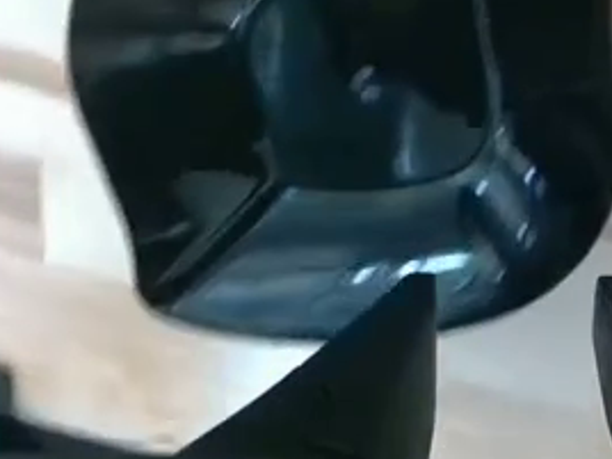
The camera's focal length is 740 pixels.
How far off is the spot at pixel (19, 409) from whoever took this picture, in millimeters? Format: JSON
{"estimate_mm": 228}

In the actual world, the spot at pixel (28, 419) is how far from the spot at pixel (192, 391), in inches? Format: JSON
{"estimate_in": 2.1}

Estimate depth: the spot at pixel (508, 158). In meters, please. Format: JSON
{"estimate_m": 0.124}

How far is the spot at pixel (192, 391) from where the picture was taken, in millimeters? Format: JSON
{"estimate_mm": 206}

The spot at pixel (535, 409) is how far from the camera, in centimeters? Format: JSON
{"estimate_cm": 17.9}

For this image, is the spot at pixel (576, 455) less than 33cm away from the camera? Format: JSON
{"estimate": true}

